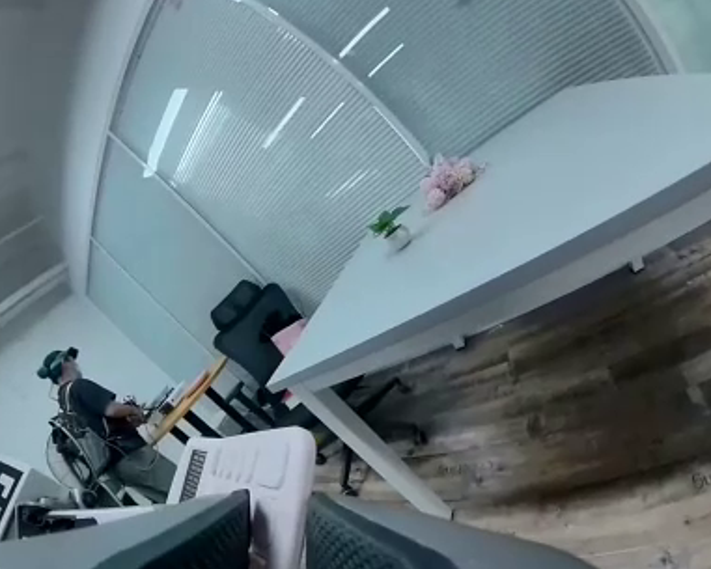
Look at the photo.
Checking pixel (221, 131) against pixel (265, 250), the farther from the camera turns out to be pixel (265, 250).
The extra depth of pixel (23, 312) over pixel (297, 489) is 6.1 feet.
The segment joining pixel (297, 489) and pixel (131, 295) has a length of 9.8 feet.
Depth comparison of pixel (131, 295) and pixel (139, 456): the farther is pixel (131, 295).
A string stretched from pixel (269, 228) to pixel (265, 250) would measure 0.5 feet.
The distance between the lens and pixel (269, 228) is 5.1 feet.
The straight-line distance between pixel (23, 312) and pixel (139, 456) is 10.4 feet.
